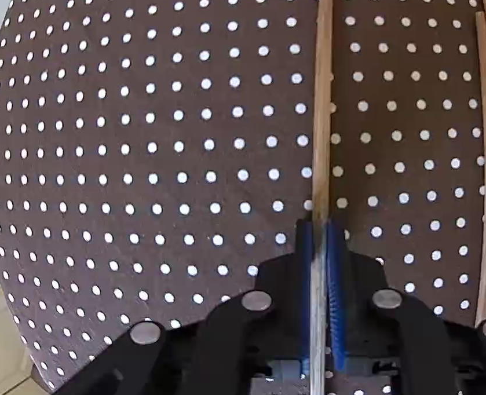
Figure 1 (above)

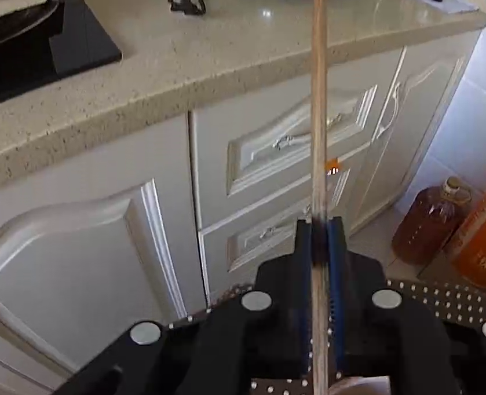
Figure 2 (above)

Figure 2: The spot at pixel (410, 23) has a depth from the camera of 52.0cm.
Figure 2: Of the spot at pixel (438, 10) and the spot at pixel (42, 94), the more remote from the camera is the spot at pixel (438, 10).
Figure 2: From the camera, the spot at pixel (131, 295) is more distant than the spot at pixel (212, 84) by 19.5cm.
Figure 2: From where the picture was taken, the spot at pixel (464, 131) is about 89.7cm away.
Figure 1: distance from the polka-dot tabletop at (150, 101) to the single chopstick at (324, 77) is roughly 6.6cm
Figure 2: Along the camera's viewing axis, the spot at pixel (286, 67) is 39.6cm out.
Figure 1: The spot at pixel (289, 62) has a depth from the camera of 12.0cm.
